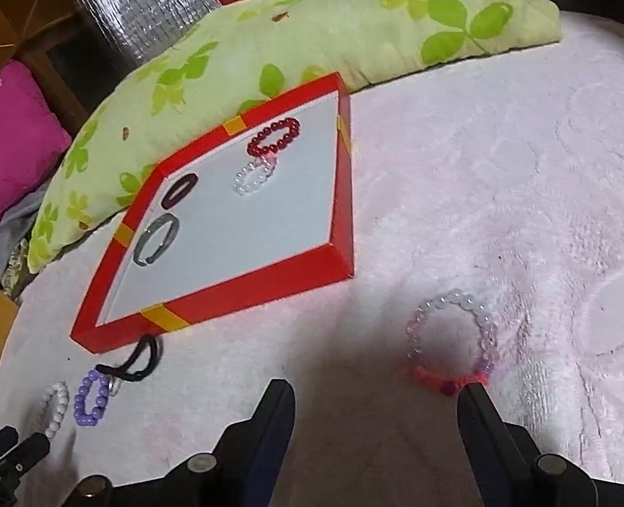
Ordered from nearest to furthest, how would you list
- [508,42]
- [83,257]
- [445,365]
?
[445,365]
[508,42]
[83,257]

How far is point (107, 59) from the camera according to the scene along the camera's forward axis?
3.160 ft

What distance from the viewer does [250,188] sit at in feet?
1.143

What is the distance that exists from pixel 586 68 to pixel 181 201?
441 mm

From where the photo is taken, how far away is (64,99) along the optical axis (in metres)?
0.848

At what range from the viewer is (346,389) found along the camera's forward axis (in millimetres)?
180

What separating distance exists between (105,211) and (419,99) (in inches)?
18.33

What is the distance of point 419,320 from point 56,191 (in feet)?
2.181

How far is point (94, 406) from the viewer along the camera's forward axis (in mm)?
274

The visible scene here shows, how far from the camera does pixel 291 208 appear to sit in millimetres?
299

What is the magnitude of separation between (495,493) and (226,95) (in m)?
0.454

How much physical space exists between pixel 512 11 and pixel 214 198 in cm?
36.3

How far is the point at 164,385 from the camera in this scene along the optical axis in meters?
0.244

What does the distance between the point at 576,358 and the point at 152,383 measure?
262mm

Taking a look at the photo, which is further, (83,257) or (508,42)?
(83,257)

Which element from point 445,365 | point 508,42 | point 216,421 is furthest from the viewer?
point 508,42

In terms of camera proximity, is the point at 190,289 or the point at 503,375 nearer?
the point at 503,375

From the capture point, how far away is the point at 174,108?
451 mm

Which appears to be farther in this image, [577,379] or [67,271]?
[67,271]

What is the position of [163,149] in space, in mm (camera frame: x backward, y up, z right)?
(-469, 135, -195)

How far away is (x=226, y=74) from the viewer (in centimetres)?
42.1

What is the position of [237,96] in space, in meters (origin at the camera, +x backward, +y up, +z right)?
(-0.423, 0.182, -0.090)

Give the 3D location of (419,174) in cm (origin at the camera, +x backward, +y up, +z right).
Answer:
(-26.6, 5.7, 7.5)
